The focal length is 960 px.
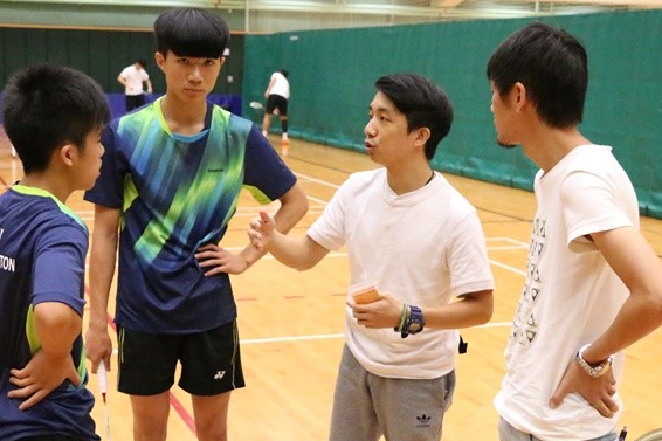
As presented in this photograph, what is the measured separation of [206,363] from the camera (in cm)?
282

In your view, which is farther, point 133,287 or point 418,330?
point 133,287

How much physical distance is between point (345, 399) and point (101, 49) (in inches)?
914

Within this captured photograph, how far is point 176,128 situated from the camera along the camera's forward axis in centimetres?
279

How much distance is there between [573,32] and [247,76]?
13.6m

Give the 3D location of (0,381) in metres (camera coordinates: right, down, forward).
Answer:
(-0.70, 0.34, 1.97)

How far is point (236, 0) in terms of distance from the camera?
2434 cm

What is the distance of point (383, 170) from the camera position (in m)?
2.66

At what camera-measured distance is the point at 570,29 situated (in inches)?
473

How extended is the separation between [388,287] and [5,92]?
3.56 feet

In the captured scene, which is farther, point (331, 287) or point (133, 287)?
point (331, 287)

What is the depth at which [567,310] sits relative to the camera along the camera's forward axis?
194cm

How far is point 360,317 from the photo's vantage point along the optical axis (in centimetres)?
225

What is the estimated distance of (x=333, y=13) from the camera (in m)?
22.2

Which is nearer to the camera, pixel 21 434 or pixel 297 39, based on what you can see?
pixel 21 434

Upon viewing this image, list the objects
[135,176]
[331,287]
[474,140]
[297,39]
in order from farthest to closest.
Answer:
[297,39]
[474,140]
[331,287]
[135,176]

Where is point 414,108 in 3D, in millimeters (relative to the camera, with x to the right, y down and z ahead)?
(216, -291, 2508)

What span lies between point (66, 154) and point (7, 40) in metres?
23.4

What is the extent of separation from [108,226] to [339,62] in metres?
16.1

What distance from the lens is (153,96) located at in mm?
22087

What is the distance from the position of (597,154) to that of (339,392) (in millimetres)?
1096

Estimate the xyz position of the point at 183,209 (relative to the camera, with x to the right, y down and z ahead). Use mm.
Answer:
(-428, -31, 2751)

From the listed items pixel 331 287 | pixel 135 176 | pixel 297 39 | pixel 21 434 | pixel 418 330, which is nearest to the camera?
pixel 21 434
